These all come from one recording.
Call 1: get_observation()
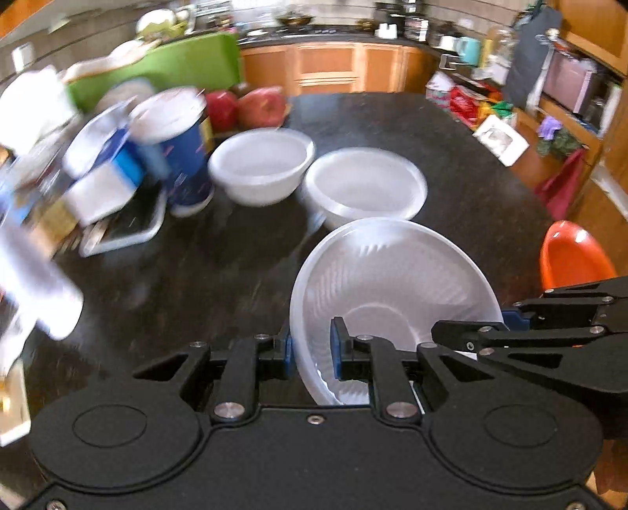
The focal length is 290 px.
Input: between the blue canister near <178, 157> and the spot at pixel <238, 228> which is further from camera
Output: the spot at pixel <238, 228>
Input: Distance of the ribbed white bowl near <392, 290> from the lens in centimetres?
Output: 19.1 centimetres
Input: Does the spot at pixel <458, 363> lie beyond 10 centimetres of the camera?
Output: no
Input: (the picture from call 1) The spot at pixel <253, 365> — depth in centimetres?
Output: 8.2 centimetres
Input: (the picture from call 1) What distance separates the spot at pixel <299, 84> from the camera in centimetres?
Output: 223.2 centimetres
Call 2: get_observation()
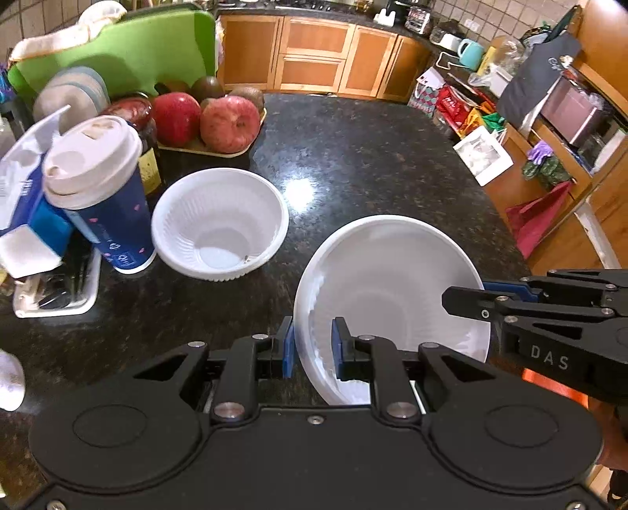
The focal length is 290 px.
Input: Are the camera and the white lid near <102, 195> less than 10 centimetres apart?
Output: no
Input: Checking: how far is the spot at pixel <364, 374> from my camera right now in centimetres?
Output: 9.8 centimetres
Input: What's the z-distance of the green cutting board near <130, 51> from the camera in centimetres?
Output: 31.2 centimetres
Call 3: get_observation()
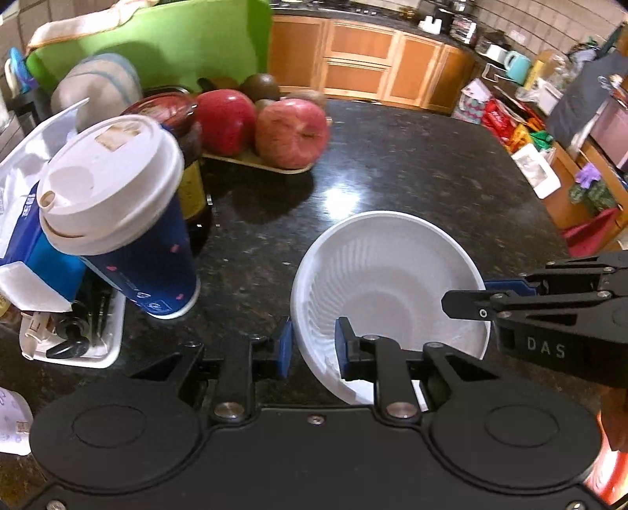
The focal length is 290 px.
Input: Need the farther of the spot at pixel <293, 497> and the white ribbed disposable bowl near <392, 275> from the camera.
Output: the white ribbed disposable bowl near <392, 275>
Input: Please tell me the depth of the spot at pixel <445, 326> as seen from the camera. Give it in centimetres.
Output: 18.3 centimetres
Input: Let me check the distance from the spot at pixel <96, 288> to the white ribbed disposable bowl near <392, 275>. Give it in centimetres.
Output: 24.2 centimetres
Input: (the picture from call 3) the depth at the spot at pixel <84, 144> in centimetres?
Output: 11.4 centimetres
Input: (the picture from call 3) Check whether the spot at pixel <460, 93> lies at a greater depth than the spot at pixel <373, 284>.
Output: yes
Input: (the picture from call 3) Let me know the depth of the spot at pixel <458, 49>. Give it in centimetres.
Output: 177.8 centimetres
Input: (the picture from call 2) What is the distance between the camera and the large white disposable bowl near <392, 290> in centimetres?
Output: 19.9 centimetres
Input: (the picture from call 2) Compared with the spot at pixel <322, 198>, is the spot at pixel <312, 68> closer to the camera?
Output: no
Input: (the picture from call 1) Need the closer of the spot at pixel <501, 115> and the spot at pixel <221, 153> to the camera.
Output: the spot at pixel <221, 153>
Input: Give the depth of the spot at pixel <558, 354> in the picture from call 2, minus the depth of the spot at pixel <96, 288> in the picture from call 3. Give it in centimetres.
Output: -11.5 centimetres
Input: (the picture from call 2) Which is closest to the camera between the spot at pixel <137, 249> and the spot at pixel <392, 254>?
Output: the spot at pixel <392, 254>
